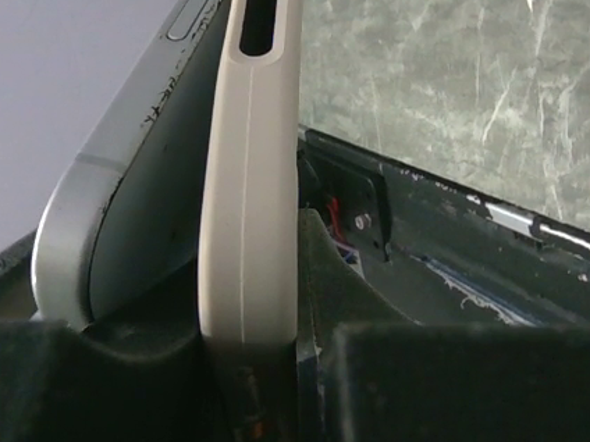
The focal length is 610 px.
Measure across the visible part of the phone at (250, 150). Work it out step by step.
Real span ≈ 1.2 cm
Edge pixels: (208, 149), (295, 153)
Span in the image = sqrt((295 - 208)^2 + (153 - 149)^2) = 87 px
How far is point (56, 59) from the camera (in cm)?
67.8
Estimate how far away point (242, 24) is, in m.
0.098
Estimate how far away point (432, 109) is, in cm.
35.2
